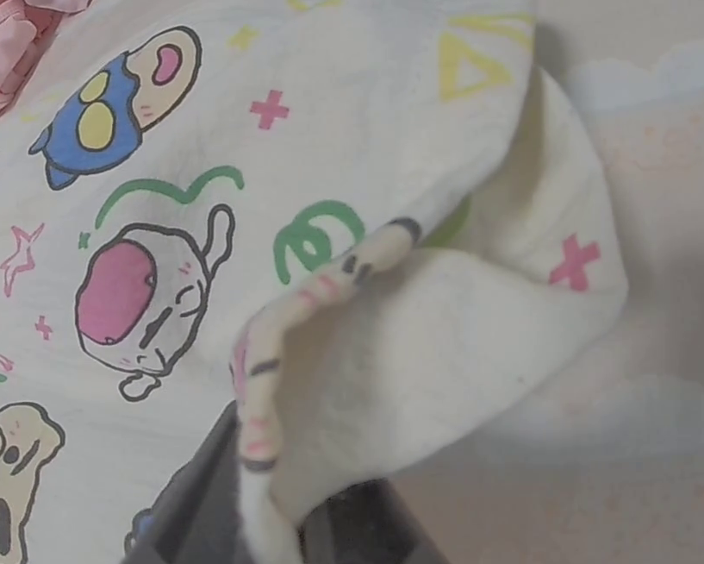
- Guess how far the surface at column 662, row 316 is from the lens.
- Roughly 8.1 cm.
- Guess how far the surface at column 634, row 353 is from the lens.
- Roughly 8.2 cm.
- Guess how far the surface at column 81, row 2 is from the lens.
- Roughly 24.5 cm.
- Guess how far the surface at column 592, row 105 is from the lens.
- Roughly 9.8 cm.
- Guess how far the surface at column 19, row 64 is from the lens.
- Roughly 24.1 cm.
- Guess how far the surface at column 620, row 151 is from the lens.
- Roughly 9.3 cm.
